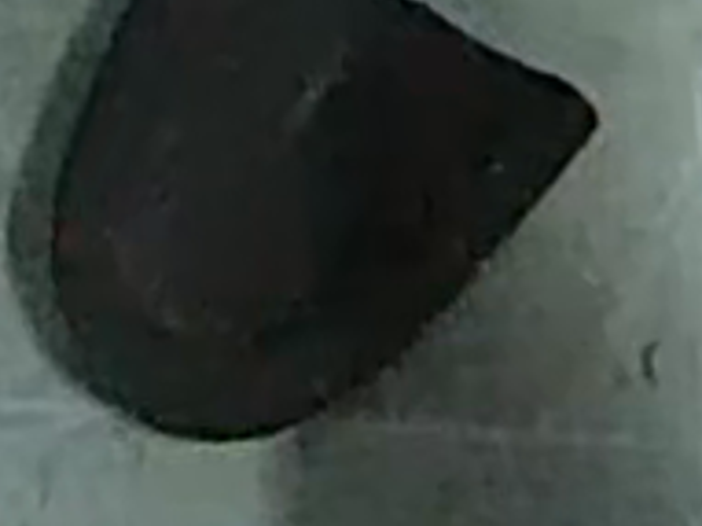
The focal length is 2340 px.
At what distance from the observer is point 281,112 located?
1.714 feet

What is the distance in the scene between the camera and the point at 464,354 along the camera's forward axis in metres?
0.533

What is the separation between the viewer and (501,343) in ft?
1.757

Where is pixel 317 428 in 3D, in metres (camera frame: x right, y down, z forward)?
(-0.007, 0.037, 0.527)

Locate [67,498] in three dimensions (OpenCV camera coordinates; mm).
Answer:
(-63, 52, 523)

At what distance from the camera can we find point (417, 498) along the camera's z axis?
0.533 metres

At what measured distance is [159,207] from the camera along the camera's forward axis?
20.62 inches

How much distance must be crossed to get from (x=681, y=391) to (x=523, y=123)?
7.4cm

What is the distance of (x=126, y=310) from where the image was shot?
0.524 meters

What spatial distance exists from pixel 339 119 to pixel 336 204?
1.9 centimetres

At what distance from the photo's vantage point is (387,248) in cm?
52.7

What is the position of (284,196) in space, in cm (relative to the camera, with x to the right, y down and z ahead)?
(-1.5, -1.5, 52.4)

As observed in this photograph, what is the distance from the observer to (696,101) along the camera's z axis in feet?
1.776

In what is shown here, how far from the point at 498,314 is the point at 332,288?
39 mm

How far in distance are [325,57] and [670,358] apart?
0.106m

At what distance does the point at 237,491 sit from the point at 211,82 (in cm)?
9.1

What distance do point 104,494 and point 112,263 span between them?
52 millimetres

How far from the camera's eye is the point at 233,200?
20.63 inches
